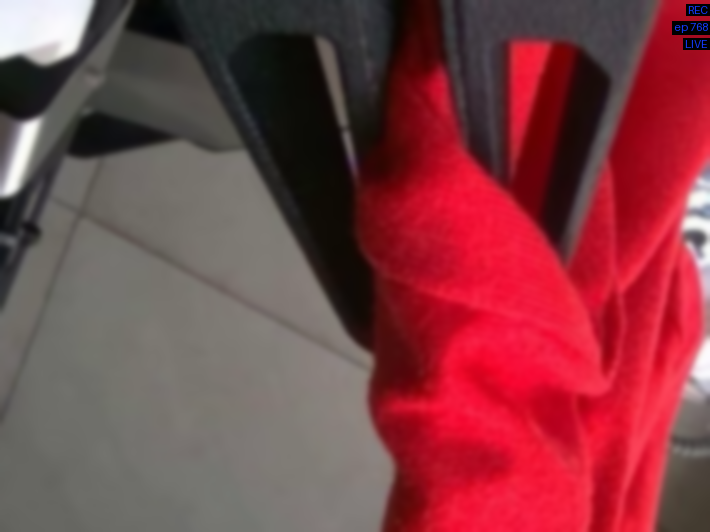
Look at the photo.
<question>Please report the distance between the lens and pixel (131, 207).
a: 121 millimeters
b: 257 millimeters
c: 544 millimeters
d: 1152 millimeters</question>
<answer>d: 1152 millimeters</answer>
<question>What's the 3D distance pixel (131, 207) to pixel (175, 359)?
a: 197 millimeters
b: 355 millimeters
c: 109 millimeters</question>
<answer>a: 197 millimeters</answer>
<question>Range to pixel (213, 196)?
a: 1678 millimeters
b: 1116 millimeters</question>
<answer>b: 1116 millimeters</answer>
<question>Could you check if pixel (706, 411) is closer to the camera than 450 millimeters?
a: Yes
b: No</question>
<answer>b: No</answer>
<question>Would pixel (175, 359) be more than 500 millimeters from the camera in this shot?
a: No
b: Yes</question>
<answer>b: Yes</answer>
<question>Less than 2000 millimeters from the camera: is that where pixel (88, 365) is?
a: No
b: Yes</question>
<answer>b: Yes</answer>
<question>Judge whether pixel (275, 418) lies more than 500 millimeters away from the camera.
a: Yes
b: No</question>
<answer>a: Yes</answer>
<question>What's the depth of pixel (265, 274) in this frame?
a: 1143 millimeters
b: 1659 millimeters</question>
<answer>a: 1143 millimeters</answer>
